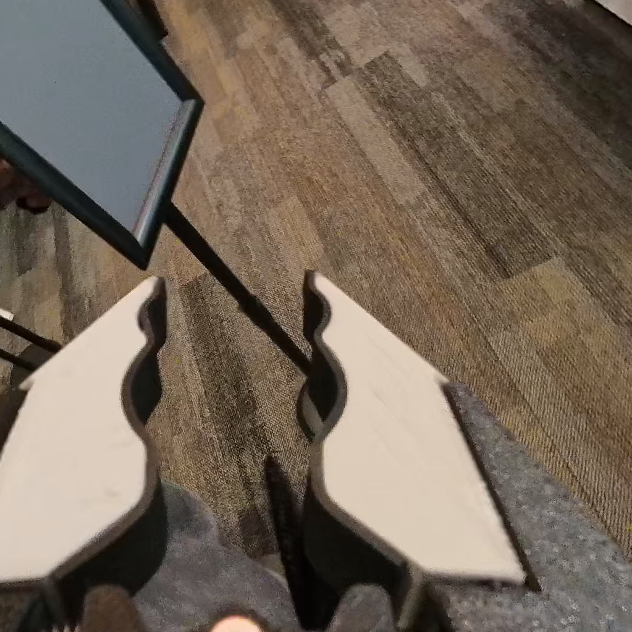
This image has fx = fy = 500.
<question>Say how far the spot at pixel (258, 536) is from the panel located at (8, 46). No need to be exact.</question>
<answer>~1.16m</answer>
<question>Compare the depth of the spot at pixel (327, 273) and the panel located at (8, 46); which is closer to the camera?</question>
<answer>Going with the panel located at (8, 46).</answer>
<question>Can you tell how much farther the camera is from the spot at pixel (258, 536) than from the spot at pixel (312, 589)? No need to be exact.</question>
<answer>Approximately 0.96m.</answer>
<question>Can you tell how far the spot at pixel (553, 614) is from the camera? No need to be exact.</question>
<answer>It's 0.06m away.</answer>
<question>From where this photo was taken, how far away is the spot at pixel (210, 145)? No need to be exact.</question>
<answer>I'd say 1.94m.</answer>
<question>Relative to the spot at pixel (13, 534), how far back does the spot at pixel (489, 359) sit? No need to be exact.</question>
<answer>Roughly 1.21m farther from the camera.</answer>
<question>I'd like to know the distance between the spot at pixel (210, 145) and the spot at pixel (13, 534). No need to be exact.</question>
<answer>It's about 2.04m.</answer>
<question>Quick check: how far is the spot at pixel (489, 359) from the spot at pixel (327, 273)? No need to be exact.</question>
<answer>Best guess: 0.51m.</answer>
